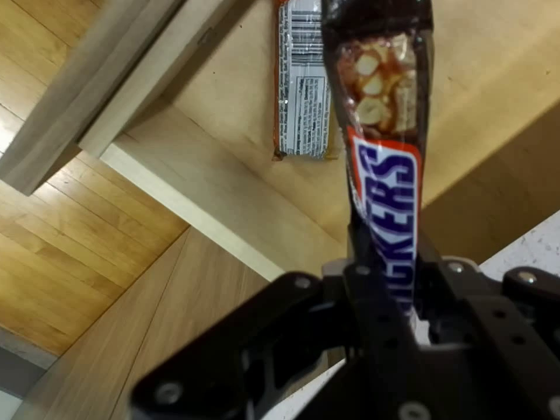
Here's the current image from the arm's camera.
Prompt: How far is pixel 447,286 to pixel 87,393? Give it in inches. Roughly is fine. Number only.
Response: 36

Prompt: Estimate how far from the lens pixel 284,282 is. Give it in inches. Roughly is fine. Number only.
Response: 5

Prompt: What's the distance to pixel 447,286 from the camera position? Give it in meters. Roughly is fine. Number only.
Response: 0.12

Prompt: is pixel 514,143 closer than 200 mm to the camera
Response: no

